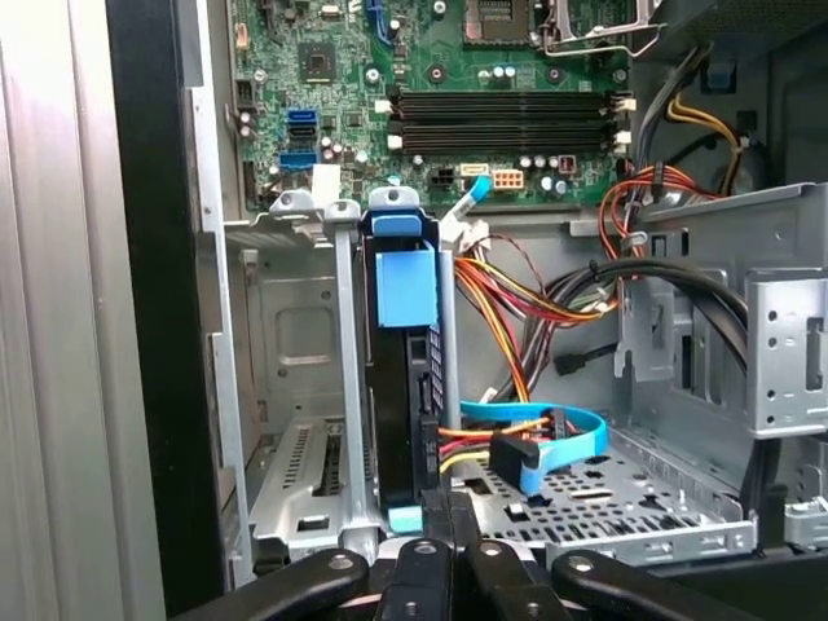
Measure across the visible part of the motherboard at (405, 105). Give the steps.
True size ≈ 22.8 cm
Edge pixels: (236, 105), (616, 105)
Size in the image = 616 − 236 = 380 px
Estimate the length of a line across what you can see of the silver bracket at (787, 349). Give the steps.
True size ≈ 6.8 cm
Edge pixels: (787, 271), (787, 435)
Size in the image = 435 − 271 = 164 px
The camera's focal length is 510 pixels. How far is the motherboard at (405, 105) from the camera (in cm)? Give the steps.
Distance = focal length × true size / size in the image = 510 × 22.8 / 380 = 30.6 cm
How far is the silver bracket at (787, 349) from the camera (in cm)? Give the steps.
Distance = focal length × true size / size in the image = 510 × 6.8 / 164 = 21.1 cm
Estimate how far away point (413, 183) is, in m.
0.31
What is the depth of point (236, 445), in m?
0.17
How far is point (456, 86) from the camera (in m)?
0.31
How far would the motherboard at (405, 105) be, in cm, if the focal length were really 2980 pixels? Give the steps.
Distance = focal length × true size / size in the image = 2980 × 22.8 / 380 = 178.8 cm
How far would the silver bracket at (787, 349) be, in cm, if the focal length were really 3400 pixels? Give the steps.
Distance = focal length × true size / size in the image = 3400 × 6.8 / 164 = 141.0 cm
